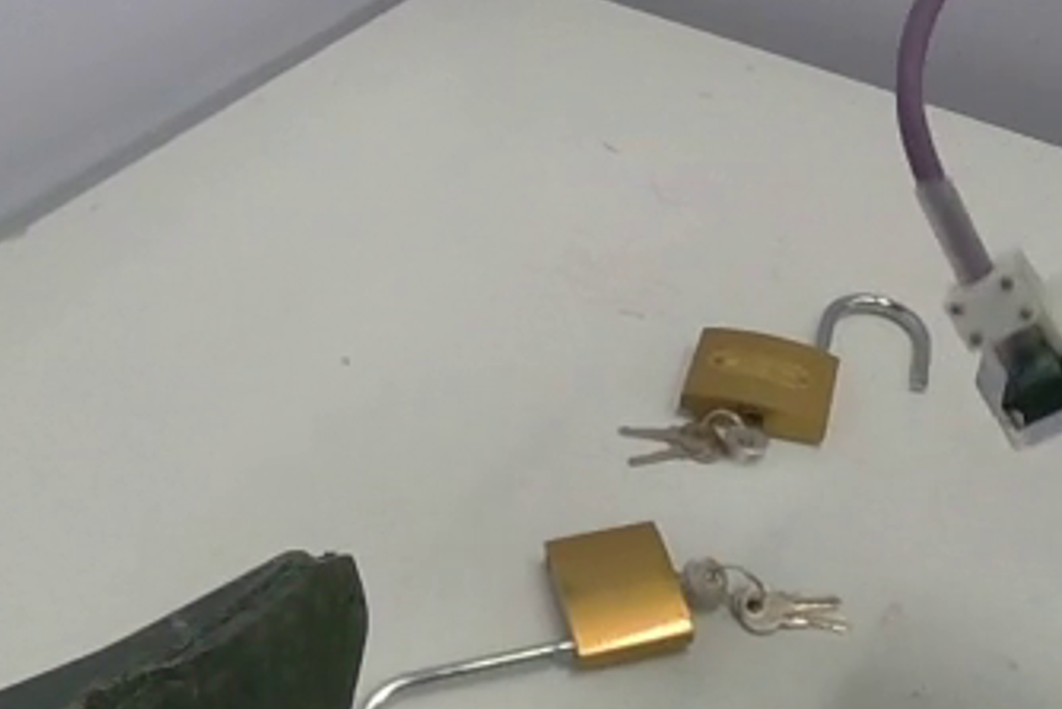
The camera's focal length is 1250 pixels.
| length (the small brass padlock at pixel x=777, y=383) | 0.065 meters |
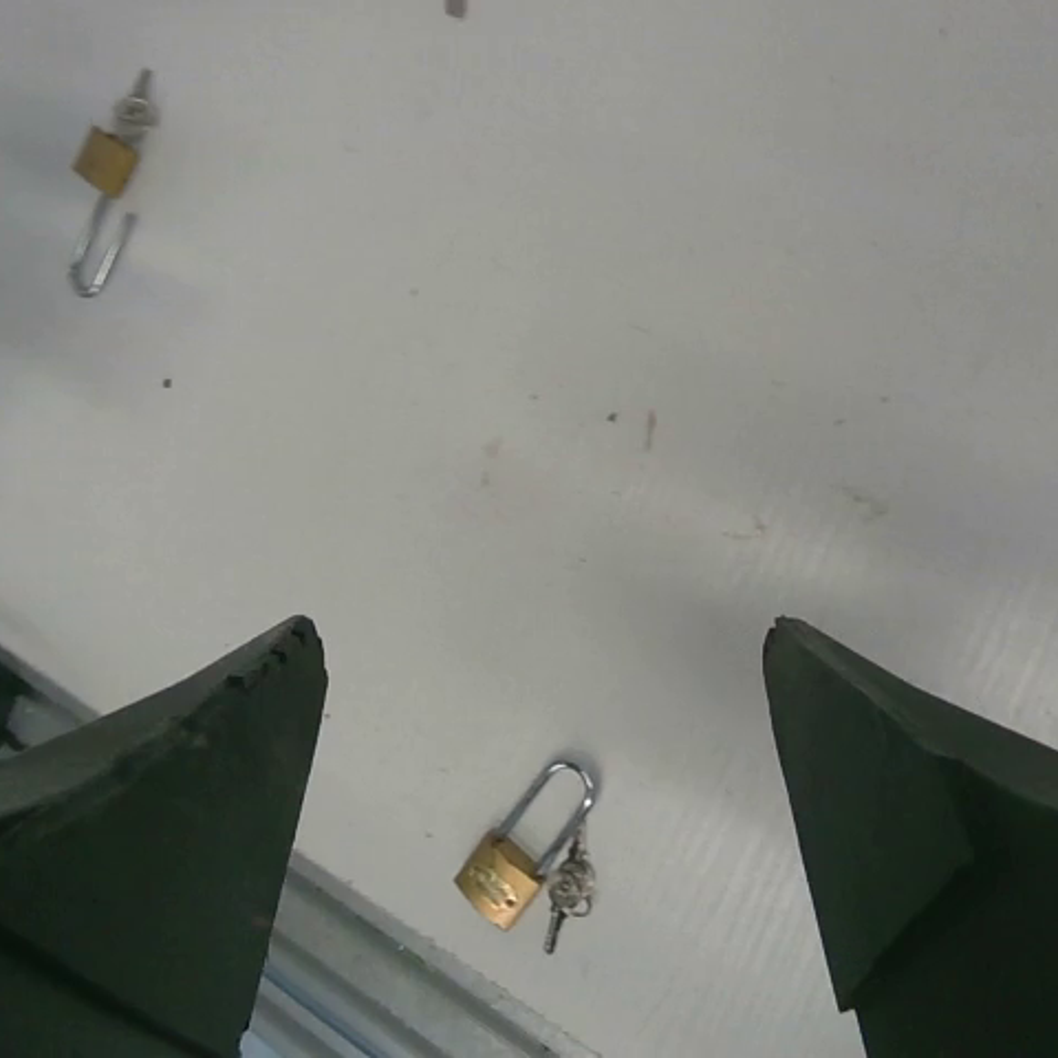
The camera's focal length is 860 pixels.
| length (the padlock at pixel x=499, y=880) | 0.070 meters |
